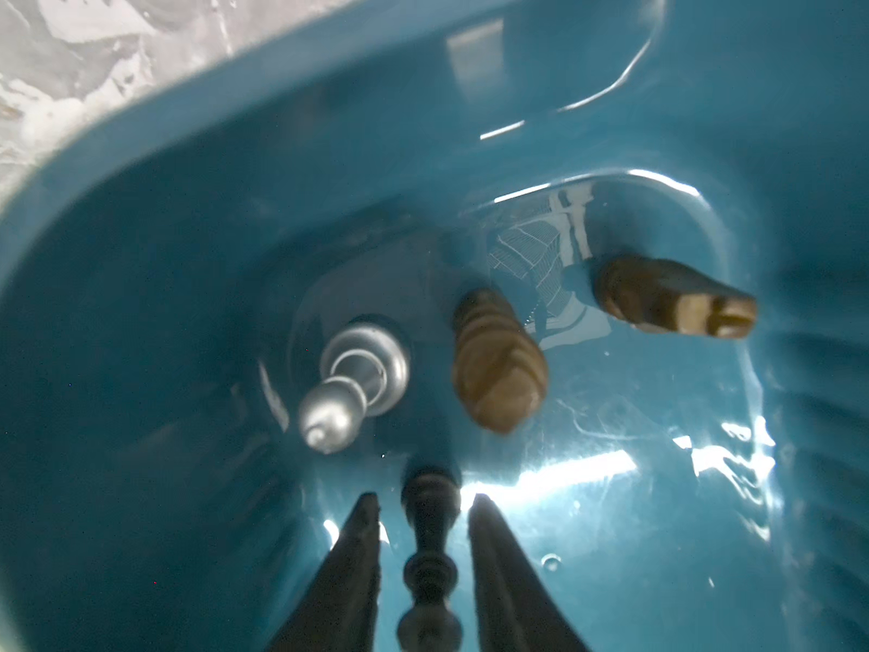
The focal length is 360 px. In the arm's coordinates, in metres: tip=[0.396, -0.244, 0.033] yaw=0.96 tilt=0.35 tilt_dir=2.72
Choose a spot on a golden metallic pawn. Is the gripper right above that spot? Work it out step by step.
Golden metallic pawn: at (649, 293)
Spot straight below the gripper: (429, 499)
Gap right in the picture: about 0.046 m
Gap up in the picture: about 0.056 m
Picture right, in the arm's axes = (cos(yaw), sin(yaw)) = (cos(0.96), sin(0.96)) = (0.574, 0.819)
Picture up, in the arm's axes = (-sin(yaw), cos(yaw)) = (-0.819, 0.574)
Move = gap right * picture right + gap up * picture up = 0.046 * (0.574, 0.819) + 0.056 * (-0.819, 0.574) = (-0.019, 0.070) m
Goal = tip + move = (0.396, -0.244) + (-0.019, 0.070) = (0.377, -0.174) m
Distance to move = sqrt((-0.019)^2 + 0.070^2) = 0.073 m
Lined up (within 0.02 m)? 0.073 >= 0.02, so no
